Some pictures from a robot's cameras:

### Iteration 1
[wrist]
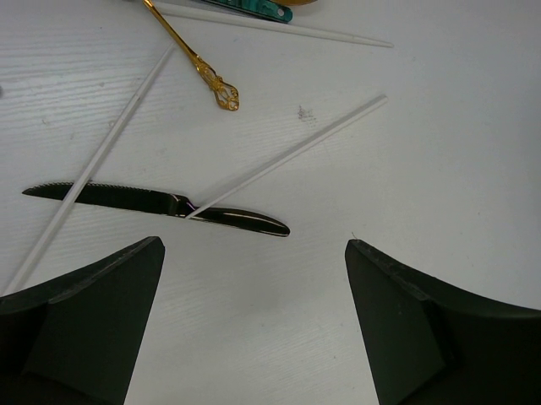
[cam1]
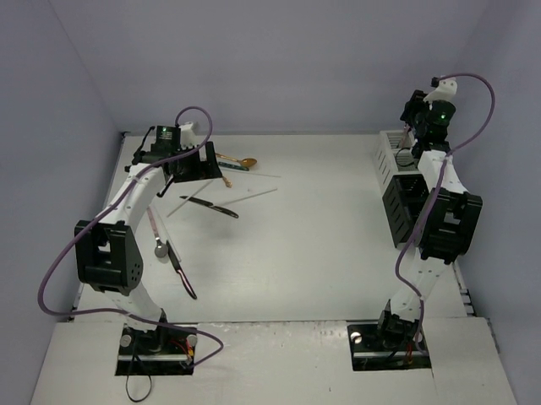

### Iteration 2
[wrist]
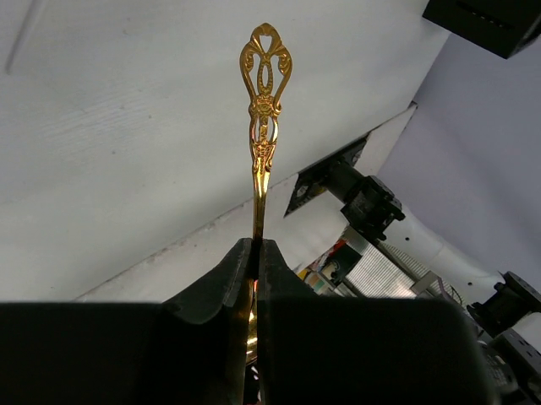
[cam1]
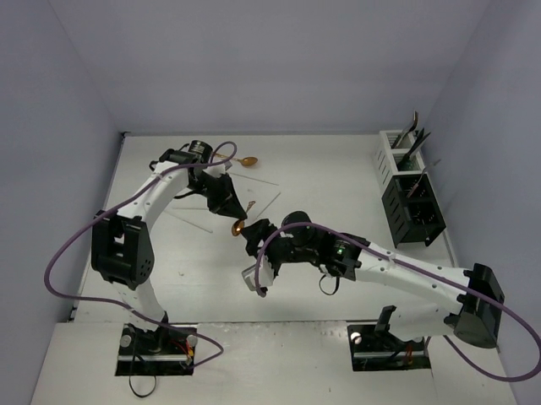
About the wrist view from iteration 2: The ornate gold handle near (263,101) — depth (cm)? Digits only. 13.3
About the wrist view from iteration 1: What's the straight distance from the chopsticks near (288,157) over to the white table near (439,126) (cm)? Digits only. 19.2
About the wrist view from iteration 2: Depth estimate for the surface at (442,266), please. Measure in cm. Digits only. 52.6
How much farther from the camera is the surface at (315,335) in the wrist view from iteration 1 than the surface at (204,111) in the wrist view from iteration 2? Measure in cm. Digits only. 6.0
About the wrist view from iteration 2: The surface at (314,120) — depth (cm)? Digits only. 45.2
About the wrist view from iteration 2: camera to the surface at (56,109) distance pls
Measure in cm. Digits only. 20.3
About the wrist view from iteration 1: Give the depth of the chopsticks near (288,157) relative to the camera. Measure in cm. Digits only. 30.5
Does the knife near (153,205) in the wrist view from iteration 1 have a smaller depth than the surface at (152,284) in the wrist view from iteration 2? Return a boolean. True
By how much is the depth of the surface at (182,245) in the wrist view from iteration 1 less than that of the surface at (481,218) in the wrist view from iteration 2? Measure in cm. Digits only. 46.3
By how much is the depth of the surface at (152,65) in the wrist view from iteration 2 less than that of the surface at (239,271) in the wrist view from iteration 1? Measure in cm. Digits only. 8.3
